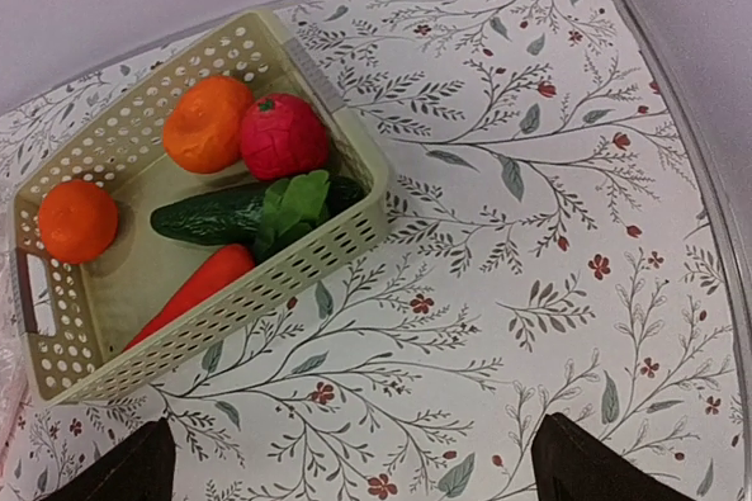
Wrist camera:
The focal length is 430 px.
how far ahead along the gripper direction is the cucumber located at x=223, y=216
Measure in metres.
Looks like 0.209 metres.
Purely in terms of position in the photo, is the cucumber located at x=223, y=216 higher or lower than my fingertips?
In the photo, the cucumber located at x=223, y=216 appears higher than the fingertips.
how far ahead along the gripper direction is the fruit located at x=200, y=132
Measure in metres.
Looks like 0.247 metres.
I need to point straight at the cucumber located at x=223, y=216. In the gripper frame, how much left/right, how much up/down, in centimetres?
It's 8.8 centimetres to the left and 3.3 centimetres down.
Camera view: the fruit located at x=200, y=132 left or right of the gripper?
That's left.
